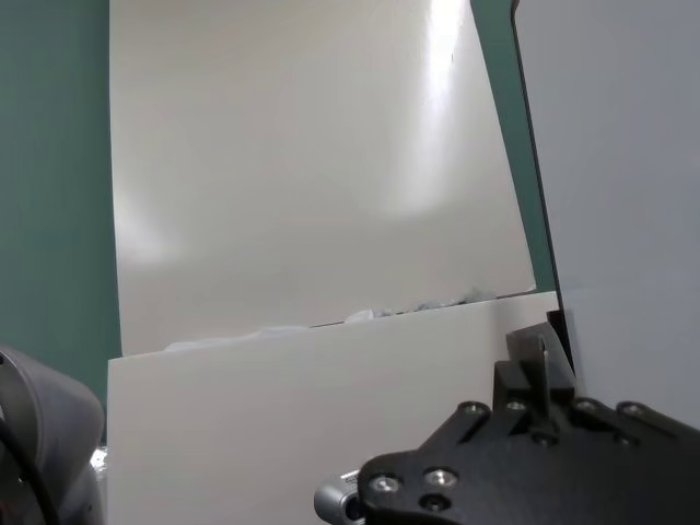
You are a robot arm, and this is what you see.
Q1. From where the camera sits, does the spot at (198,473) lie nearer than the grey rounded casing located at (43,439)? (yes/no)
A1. no

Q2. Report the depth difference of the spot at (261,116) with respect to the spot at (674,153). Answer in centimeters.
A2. 95 centimetres

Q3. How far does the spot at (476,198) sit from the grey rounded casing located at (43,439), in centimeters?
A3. 102 centimetres

